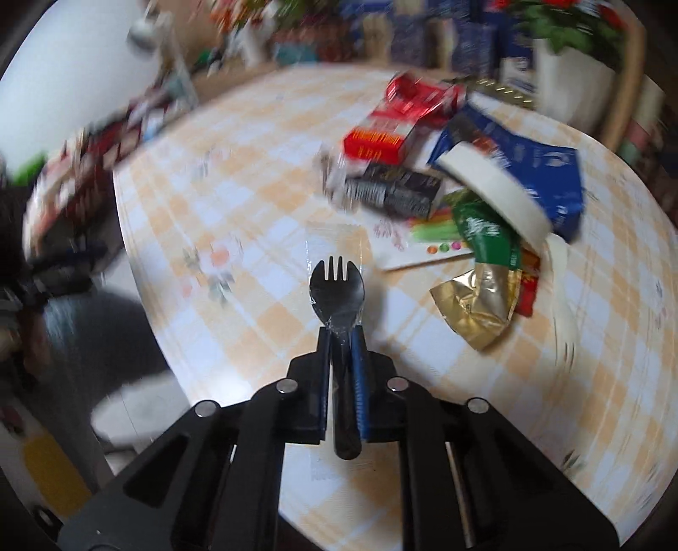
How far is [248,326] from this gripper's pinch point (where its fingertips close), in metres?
0.067

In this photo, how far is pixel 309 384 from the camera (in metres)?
0.082

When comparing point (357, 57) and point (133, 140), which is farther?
point (133, 140)

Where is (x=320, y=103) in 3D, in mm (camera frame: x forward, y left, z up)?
(341, 29, 258)

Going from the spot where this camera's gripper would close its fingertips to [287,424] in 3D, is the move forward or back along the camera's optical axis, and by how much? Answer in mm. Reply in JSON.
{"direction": "back", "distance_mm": 64}

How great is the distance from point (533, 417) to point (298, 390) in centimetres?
13.8

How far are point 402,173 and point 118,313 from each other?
1.506 ft

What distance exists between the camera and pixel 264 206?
219 mm

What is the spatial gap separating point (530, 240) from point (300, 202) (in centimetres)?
17.5

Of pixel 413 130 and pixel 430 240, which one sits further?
pixel 413 130

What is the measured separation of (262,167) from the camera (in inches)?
10.08

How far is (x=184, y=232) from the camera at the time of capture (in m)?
0.219

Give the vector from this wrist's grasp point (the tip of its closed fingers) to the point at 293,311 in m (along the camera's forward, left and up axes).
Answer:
(0.032, 0.030, 0.011)

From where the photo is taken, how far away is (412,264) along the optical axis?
0.546ft

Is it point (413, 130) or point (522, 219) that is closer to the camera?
point (522, 219)

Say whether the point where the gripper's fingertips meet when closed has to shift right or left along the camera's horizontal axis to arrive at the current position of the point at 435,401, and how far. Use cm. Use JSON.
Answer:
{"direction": "right", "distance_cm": 2.8}

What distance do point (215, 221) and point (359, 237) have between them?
0.135m

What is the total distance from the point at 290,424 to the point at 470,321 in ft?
0.362

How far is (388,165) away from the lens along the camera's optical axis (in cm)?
18.7

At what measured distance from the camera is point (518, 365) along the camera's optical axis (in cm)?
12.2

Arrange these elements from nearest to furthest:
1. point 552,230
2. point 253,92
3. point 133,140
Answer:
point 552,230 < point 253,92 < point 133,140

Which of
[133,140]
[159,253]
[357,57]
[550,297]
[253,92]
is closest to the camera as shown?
[550,297]

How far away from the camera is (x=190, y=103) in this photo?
101.9 centimetres

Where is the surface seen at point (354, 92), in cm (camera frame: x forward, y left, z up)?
(35.5, -2.6, 29.3)

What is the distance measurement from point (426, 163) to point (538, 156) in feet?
0.437

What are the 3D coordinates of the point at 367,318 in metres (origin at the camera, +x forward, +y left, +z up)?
(0.152, -0.017, -0.028)

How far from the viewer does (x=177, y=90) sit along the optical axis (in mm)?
1176
